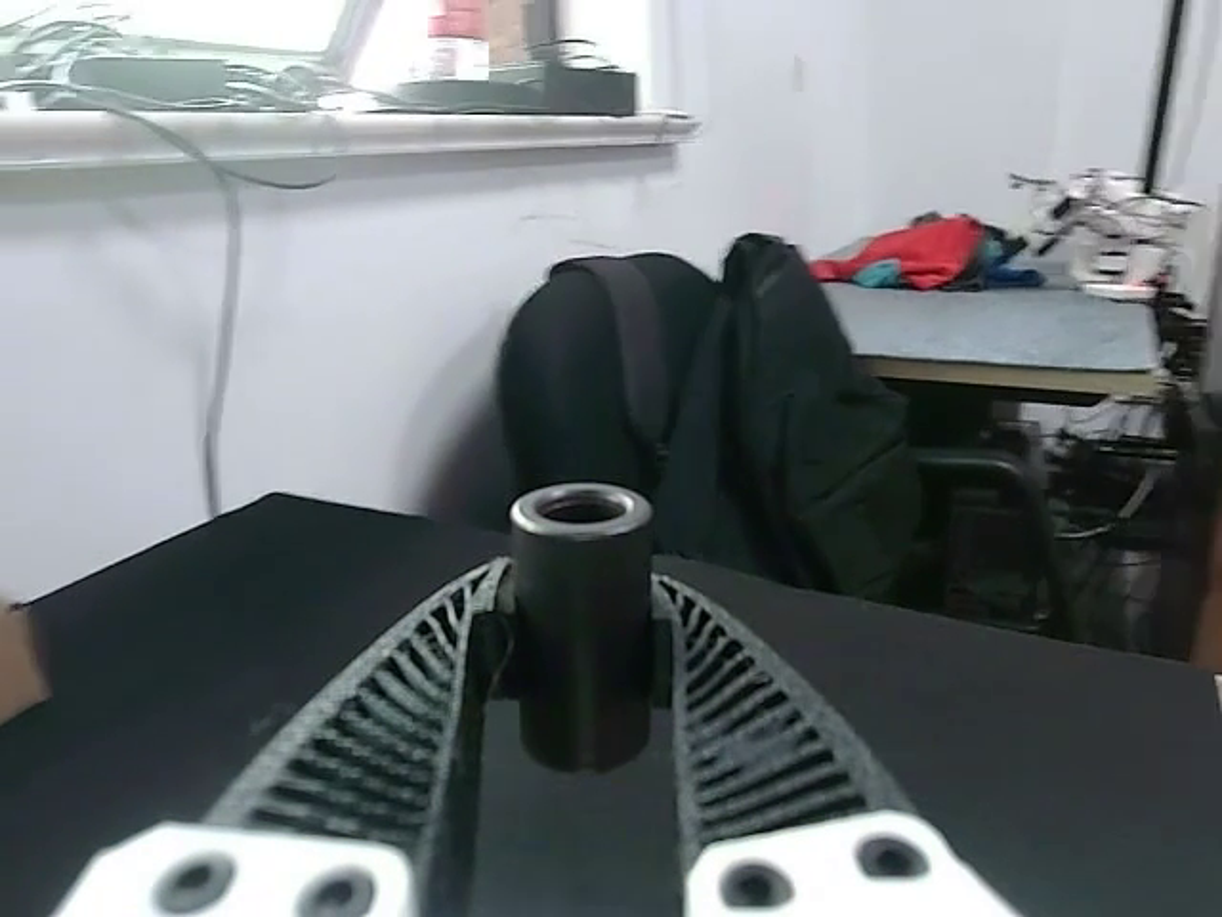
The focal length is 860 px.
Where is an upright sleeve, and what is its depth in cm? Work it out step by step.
Pixel: (581, 610)
Opposite edges: (575, 771), (583, 484)
Size in pixels = √((583 - 575)² + (771 - 484)²) = 287 px
Actual size ≈ 4.1 cm
Depth = focal length · actual size / size in pixels = 860 · 4.1 / 287 = 12.3 cm
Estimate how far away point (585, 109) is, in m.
0.96
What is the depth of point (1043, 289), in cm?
168.1
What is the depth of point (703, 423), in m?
0.85
